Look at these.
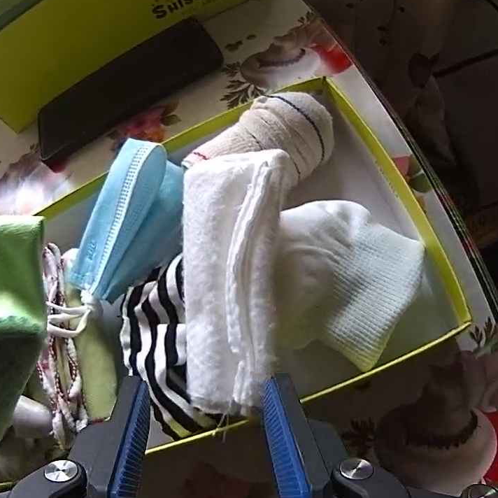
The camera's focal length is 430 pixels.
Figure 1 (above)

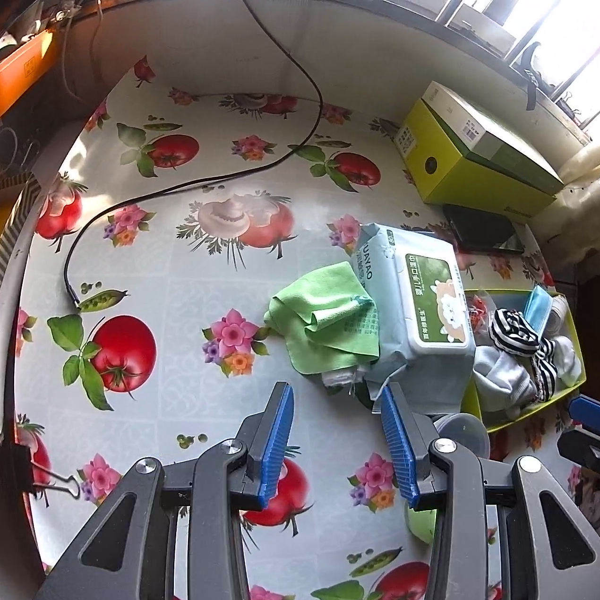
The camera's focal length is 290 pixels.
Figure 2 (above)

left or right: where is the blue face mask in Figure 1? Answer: left
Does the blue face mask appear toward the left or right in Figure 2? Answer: right
